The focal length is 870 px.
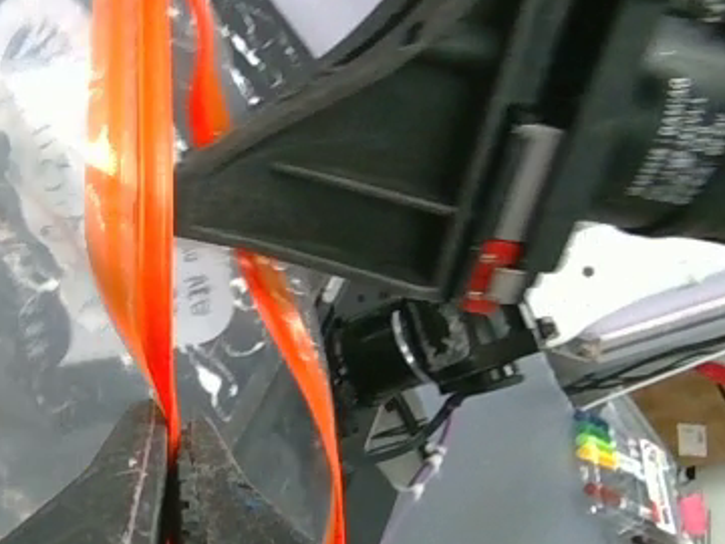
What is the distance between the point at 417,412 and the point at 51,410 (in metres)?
0.305

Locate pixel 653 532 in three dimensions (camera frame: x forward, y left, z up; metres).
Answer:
(0.878, -0.267, -0.247)

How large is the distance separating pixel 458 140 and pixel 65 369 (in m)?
0.292

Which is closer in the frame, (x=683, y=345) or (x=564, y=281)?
(x=564, y=281)

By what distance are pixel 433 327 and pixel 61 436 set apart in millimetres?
244

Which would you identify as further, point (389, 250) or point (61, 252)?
point (61, 252)

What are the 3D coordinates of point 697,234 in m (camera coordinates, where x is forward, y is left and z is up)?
(0.254, -0.087, 0.009)

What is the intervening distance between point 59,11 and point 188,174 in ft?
1.185

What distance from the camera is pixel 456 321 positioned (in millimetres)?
552

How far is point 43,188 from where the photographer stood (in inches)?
18.60

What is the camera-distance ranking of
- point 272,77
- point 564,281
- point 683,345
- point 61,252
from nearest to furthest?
point 61,252 → point 564,281 → point 272,77 → point 683,345

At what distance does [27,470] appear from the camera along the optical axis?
0.400 meters

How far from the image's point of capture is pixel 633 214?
0.241 m

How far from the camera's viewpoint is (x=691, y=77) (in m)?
0.224

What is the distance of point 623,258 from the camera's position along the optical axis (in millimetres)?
530

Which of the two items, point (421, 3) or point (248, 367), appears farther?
point (248, 367)

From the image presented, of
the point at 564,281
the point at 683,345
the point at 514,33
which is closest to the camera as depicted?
the point at 514,33

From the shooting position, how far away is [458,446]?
2.351 feet

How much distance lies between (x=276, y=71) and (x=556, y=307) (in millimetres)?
310

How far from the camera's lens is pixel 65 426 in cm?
42.8

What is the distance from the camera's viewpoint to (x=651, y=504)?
2.914ft

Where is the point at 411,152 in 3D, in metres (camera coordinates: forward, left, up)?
(0.226, -0.011, 0.030)

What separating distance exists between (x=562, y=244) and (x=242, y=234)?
0.258ft
